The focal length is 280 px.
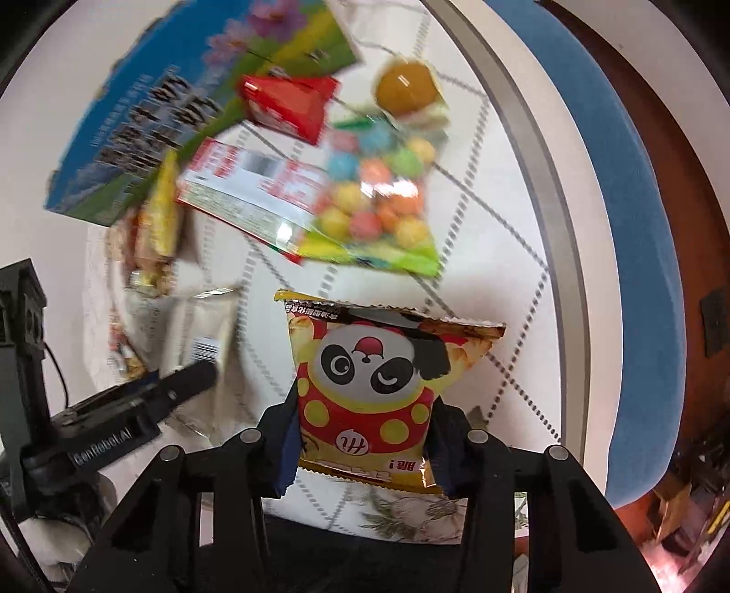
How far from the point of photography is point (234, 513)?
0.147 ft

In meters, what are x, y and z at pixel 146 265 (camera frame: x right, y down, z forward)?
(-0.216, -0.042, 0.222)

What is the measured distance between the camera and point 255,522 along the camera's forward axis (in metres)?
0.045

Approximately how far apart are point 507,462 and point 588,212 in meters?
0.127

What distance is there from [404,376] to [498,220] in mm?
97

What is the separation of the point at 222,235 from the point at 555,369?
0.237 metres

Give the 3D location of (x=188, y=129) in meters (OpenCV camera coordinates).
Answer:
(-0.151, -0.155, 0.176)

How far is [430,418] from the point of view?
0.277ft

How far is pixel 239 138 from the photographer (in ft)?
0.608

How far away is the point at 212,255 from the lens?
0.647ft

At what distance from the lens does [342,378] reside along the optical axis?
8.3 cm

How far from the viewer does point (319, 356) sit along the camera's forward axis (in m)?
0.084

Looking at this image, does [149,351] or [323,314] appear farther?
[149,351]

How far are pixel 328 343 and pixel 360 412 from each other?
24 mm

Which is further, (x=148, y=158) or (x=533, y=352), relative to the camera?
(x=148, y=158)

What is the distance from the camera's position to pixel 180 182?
19.1 cm

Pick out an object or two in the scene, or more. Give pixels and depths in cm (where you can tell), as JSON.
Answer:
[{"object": "red-and-white packet", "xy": [246, 191]}, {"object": "small red packet", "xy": [292, 104], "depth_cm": 15.1}, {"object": "blue-and-green carton", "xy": [182, 92]}, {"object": "orange jelly cup", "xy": [405, 89], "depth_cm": 12.1}, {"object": "yellow panda packet", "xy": [369, 388], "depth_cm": 8.2}]

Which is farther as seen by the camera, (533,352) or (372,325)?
(533,352)
